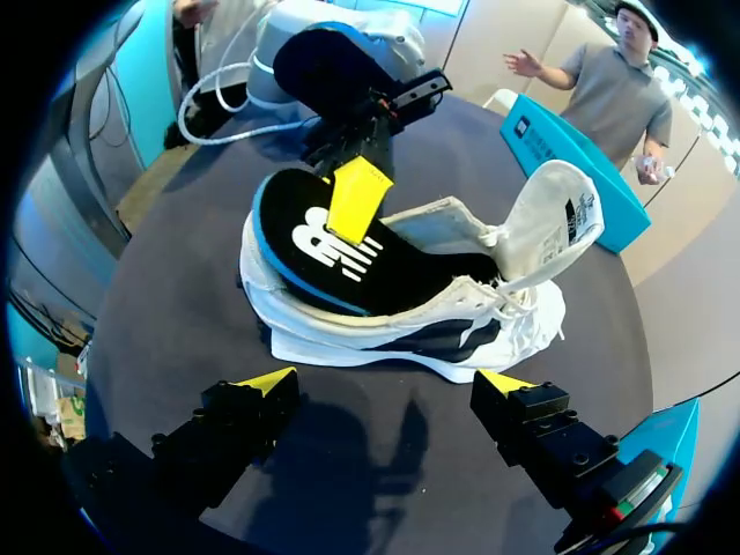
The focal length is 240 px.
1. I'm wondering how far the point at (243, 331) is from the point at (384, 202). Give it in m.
It comes to 0.212 m.
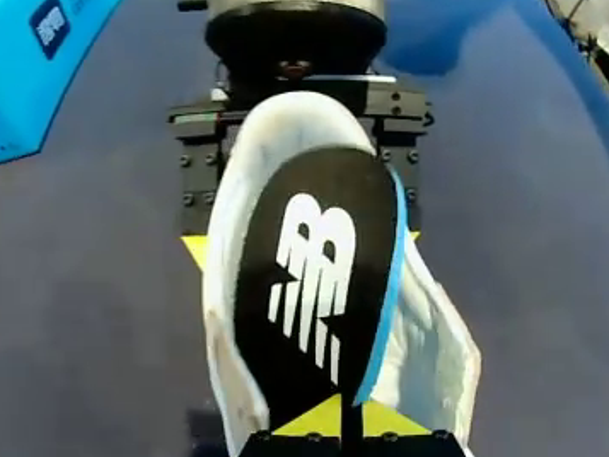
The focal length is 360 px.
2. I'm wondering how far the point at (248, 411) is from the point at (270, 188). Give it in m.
It comes to 0.079 m.
